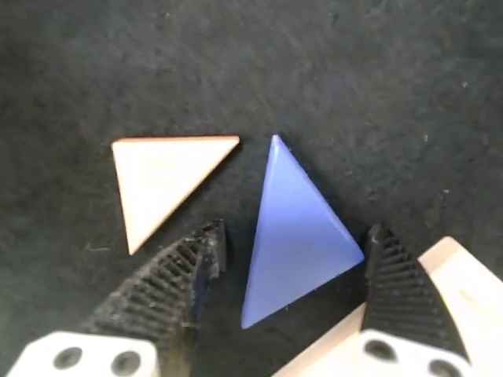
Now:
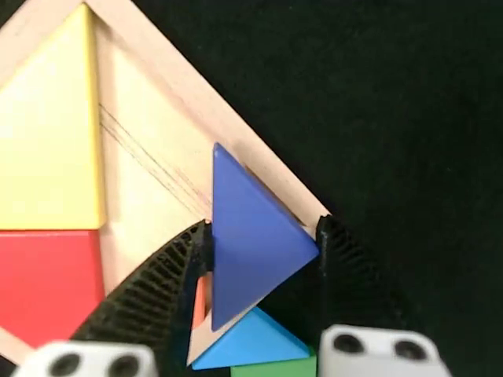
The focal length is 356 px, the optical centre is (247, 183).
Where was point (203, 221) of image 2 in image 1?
moved
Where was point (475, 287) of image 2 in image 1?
out of view
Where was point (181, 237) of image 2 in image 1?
on the gripper
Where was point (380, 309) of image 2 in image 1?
on the gripper
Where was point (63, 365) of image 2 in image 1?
on the gripper
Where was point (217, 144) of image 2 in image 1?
moved
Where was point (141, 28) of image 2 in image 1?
[496, 289]
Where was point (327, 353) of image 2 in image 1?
on the gripper
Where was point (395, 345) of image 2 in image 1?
on the gripper
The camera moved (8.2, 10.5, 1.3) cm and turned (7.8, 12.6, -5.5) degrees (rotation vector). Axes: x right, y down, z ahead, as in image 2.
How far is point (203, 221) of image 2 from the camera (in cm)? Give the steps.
Same point in image 1: it moved, so can't triangulate
Depth by eye ≈ 12.8 cm
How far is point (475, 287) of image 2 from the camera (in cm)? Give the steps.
Same point in image 1: out of view, so can't triangulate
Depth by eye ≈ 15.8 cm
